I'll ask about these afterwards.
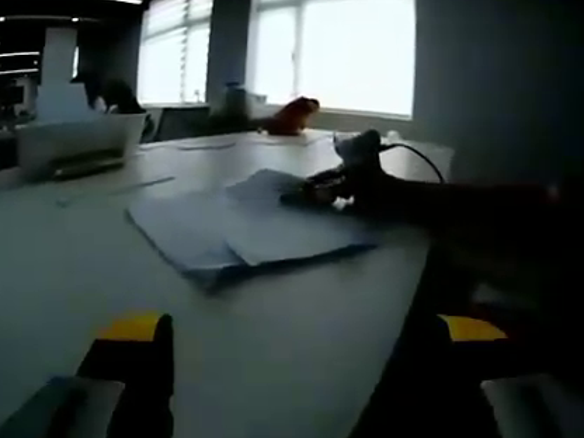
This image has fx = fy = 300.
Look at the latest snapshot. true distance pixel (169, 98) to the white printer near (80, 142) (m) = 3.40
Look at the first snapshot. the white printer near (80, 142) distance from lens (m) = 0.67
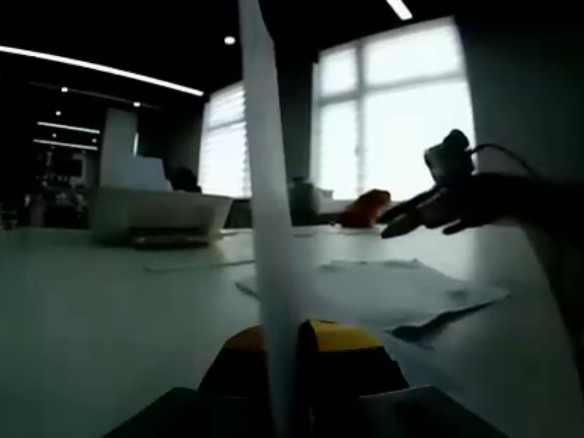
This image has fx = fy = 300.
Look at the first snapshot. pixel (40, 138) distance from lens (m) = 0.54
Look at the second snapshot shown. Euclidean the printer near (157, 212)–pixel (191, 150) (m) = 4.54
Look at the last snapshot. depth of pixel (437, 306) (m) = 0.33
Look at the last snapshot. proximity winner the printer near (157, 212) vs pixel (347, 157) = printer near (157, 212)
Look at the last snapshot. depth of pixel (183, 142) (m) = 5.14
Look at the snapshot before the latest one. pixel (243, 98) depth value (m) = 2.37
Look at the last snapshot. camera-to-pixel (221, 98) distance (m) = 4.34
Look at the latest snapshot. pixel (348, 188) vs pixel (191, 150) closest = pixel (348, 188)
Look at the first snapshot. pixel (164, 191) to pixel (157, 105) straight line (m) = 3.86
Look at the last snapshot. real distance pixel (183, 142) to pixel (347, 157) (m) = 3.53
